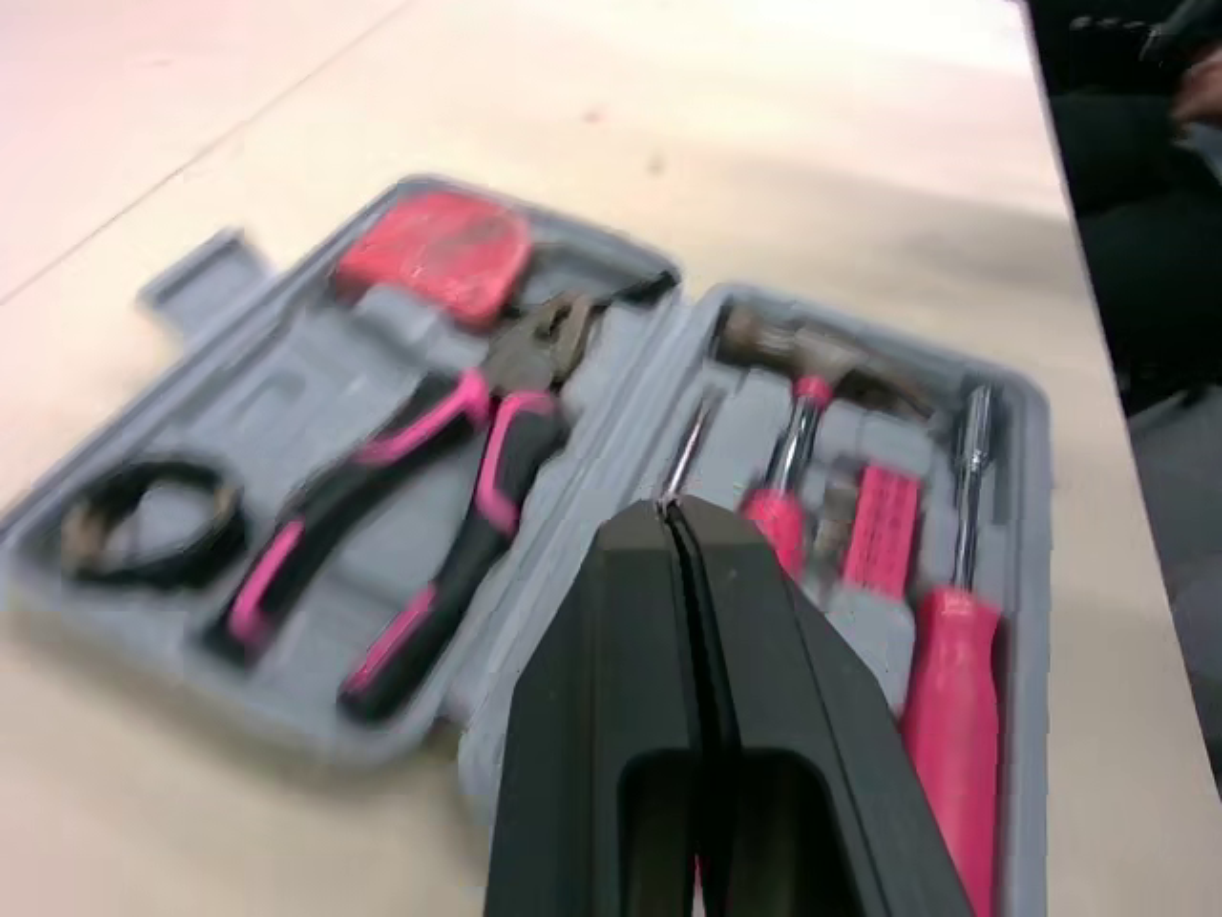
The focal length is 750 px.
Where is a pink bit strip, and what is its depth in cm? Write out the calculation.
Pixel: (468, 400)
Endpoints: (381, 465), (487, 389)
Apparent size = sqrt((487 - 381)^2 + (465 - 389)^2) = 130 px
Physical size ≈ 3.8 cm
Distance from the camera = focal length * physical size / apparent size = 750 * 3.8 / 130 = 21.9 cm
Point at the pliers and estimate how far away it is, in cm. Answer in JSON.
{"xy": [506, 396], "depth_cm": 22.5}
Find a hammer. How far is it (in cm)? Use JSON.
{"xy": [825, 363], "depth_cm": 24.8}
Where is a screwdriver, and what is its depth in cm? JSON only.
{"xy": [948, 725], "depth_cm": 16.5}
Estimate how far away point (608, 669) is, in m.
0.062
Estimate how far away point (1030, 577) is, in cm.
19.7
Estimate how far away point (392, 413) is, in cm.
21.7
